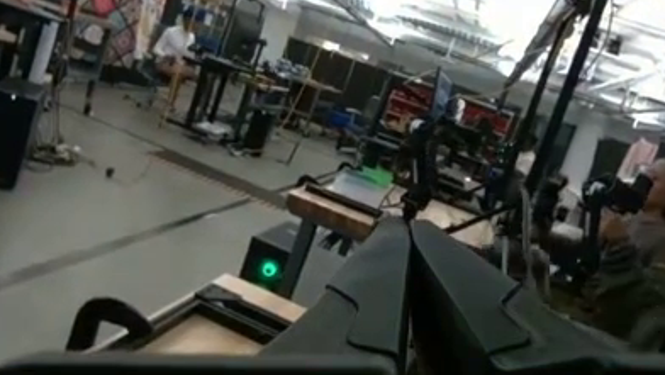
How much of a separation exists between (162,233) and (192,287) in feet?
2.138

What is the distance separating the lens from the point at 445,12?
5542 millimetres

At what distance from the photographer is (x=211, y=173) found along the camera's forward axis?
5.096m

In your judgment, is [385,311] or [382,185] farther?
[382,185]

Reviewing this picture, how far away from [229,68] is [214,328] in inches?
212.49

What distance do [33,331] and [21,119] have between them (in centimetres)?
162.8

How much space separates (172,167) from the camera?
4955mm

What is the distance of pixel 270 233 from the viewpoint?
252.0 cm

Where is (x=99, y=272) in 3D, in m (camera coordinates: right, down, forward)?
(-1.142, 0.412, 2.785)

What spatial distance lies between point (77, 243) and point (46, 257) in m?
0.246

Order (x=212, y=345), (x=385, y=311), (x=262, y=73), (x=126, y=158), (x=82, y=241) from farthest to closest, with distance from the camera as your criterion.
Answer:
(x=262, y=73)
(x=126, y=158)
(x=82, y=241)
(x=212, y=345)
(x=385, y=311)

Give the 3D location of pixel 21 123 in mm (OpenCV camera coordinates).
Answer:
(-1833, -385, 3306)

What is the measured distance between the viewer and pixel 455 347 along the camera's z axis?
0.237 ft

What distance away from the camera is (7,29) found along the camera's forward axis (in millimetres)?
3666

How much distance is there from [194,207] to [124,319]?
3.449 metres

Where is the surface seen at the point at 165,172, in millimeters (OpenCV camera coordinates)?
(-1401, -135, 4704)

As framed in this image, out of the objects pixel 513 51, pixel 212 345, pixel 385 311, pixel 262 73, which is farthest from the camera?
pixel 262 73

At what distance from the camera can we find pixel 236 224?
13.376ft

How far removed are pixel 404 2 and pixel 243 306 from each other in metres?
5.236

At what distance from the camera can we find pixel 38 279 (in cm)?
255.7

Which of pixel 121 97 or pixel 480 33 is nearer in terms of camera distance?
pixel 480 33

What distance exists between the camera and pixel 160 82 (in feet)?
20.676
